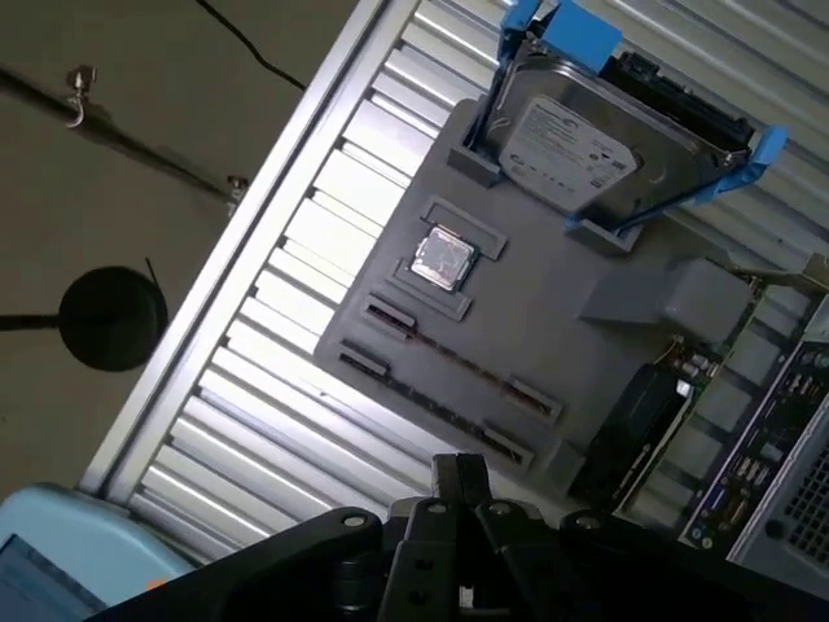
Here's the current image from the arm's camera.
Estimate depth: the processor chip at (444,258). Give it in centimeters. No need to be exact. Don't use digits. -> Thirty-three centimetres.
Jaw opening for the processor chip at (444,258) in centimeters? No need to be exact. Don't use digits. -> Four centimetres.
